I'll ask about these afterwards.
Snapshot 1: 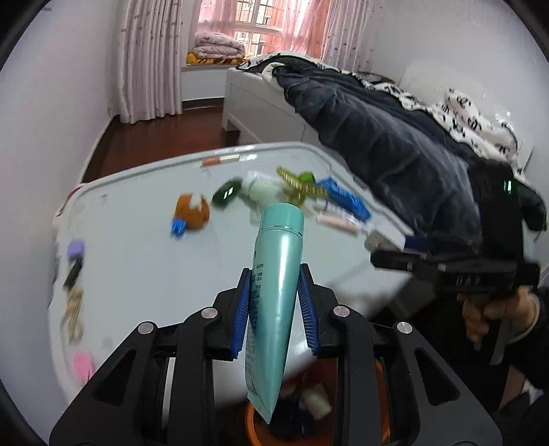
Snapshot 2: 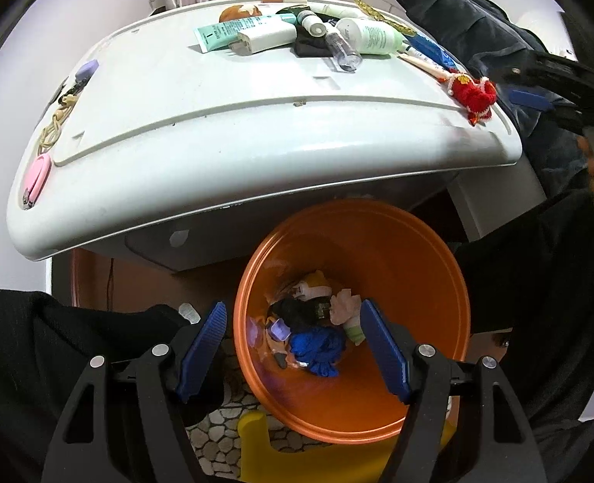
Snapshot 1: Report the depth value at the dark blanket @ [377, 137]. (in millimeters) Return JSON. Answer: {"result_mm": 435}
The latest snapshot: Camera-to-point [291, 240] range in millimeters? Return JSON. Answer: {"result_mm": 237}
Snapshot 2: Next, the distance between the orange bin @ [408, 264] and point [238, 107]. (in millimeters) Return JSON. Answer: {"result_mm": 256}
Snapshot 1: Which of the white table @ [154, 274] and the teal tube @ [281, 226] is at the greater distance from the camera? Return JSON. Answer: {"result": "white table"}
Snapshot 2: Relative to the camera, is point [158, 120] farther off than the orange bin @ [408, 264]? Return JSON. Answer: {"result": false}
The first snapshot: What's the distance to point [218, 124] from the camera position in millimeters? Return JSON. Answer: {"result_mm": 1519}
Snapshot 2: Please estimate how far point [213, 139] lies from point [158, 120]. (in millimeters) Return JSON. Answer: {"result_mm": 52}
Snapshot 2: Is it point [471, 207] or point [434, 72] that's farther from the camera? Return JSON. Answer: {"result": "point [471, 207]"}
